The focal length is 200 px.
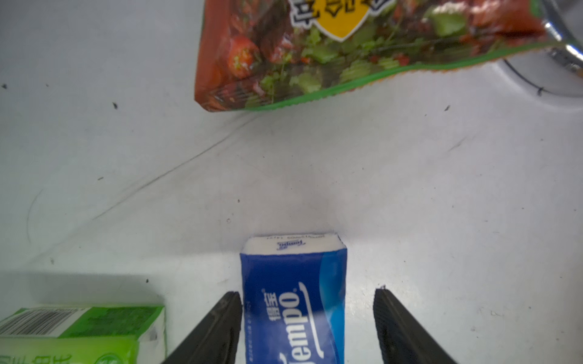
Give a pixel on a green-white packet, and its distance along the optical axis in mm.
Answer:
[78,333], 98 mm

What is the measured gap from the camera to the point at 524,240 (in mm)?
130

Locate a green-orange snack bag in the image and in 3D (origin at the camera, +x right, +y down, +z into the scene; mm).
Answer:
(347,47), at (17, -46, 74)

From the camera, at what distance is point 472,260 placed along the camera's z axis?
0.129 meters

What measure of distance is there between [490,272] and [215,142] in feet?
0.605

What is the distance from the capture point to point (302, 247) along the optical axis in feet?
0.335

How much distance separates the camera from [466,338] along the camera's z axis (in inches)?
5.27

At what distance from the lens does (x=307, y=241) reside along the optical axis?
0.360 feet

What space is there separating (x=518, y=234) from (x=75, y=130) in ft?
0.865

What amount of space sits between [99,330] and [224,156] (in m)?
0.100

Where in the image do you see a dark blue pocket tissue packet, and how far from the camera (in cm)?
(293, 300), 9.6 cm

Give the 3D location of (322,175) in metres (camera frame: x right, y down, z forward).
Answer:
(0.012, -0.003, 0.118)

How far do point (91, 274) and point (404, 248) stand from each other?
0.599 feet

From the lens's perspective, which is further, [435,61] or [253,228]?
[253,228]

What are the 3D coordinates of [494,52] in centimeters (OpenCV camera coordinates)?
(6.4, -4.1, 6.8)

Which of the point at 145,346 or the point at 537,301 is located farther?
the point at 537,301

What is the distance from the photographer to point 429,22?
0.217 ft

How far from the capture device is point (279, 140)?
0.114m

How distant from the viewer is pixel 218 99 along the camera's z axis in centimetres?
9.0

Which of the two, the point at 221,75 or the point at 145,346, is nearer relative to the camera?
the point at 221,75
